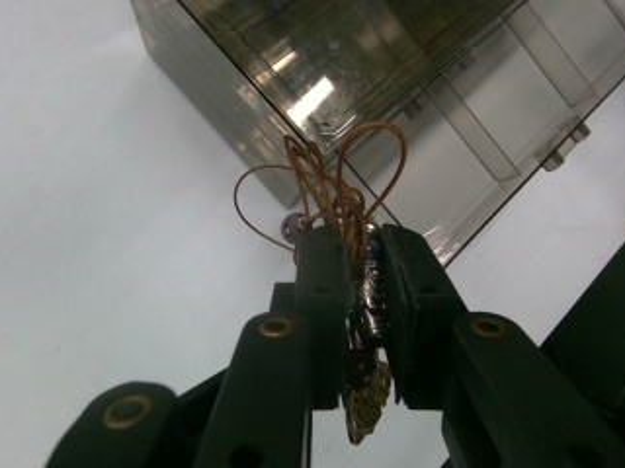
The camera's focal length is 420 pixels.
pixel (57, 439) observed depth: 229 millimetres.
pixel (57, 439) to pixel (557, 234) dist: 350 millimetres.
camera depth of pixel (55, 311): 236 millimetres.
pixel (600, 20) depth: 347 millimetres.
